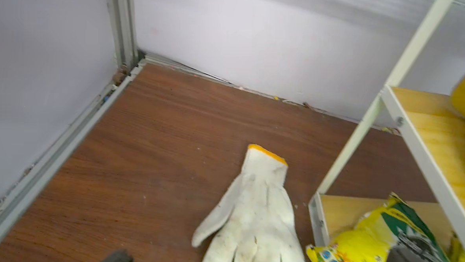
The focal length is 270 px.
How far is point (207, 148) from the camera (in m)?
0.404
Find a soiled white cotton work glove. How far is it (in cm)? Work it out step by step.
Position in the image: (253, 239)
Edges: (192, 239), (296, 234)
Size in the image = √((296 - 192)² + (239 - 234)²) = 104 px
True size ≈ 12.5 cm
Distance = focal length · true size / size in the image = 270 · 12.5 / 104 = 32.5 cm
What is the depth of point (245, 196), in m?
0.333
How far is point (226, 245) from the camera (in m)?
0.301
